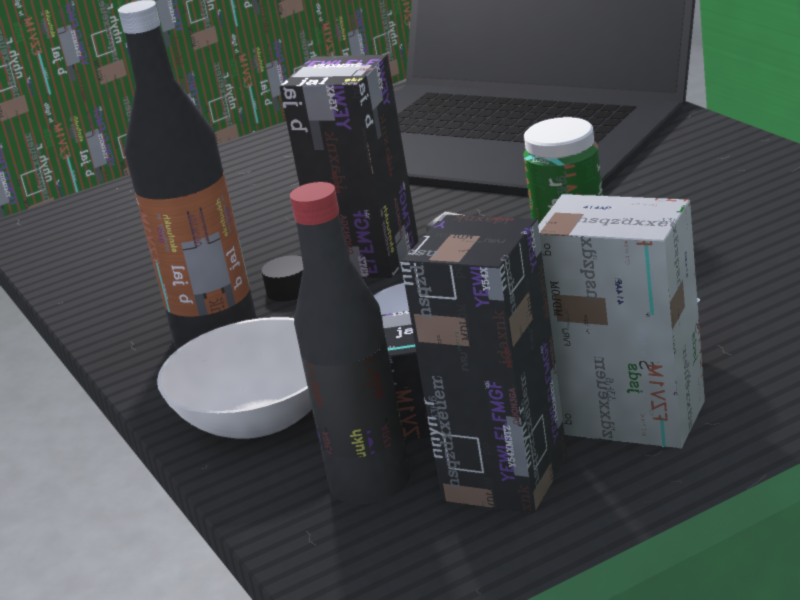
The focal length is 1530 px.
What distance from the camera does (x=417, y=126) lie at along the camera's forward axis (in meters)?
1.68

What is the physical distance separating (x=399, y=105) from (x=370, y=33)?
2798mm

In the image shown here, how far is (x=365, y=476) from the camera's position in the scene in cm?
107.3

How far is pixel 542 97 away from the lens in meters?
1.70

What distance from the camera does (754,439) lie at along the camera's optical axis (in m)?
1.08

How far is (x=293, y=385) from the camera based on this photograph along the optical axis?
1236 millimetres

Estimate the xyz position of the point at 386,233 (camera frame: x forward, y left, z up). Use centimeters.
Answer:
(137.5, 1.2, 6.0)

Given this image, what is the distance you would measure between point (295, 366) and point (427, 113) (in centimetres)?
55.0

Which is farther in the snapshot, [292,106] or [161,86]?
[292,106]

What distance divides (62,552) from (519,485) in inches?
71.97

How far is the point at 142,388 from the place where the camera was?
4.207 feet

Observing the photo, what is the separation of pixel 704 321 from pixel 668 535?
632mm

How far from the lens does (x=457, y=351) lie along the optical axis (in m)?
1.00

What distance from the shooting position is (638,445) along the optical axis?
109.5cm

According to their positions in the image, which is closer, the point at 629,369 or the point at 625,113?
the point at 629,369

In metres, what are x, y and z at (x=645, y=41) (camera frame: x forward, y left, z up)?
(1.644, -0.265, 0.279)
